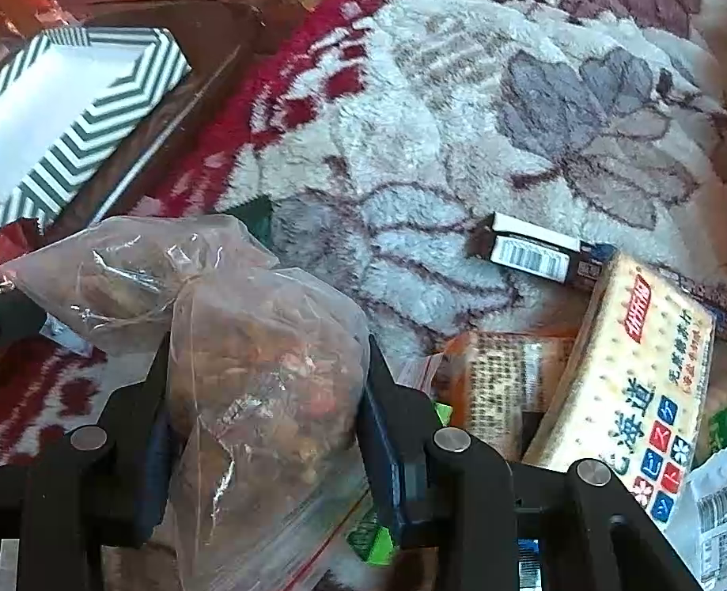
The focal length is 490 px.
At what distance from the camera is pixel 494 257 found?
19.7 cm

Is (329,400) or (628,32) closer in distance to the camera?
(329,400)

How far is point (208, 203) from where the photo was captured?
0.25m

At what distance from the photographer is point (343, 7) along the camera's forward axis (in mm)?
321

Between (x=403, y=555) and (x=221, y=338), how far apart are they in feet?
0.40

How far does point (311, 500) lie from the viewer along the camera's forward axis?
0.300ft

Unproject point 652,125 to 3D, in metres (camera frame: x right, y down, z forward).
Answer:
(0.170, -0.088, 0.232)

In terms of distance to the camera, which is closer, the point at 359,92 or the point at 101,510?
the point at 101,510

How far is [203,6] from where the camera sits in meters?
0.35

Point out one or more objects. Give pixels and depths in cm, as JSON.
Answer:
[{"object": "large cracker pack", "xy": [637, 388], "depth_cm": 14.1}, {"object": "dark boxed bar", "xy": [533, 255], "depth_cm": 19.5}]

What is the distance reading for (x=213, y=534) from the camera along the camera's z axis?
0.265 ft

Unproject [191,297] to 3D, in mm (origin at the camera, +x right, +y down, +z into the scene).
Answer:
(-34, 1, 94)

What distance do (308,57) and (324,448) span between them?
287mm

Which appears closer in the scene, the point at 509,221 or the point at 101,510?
the point at 101,510

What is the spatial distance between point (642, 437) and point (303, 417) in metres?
0.11

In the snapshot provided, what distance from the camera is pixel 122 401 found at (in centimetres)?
8.0

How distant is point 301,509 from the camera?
9.1cm

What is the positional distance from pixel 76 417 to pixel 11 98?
349 mm
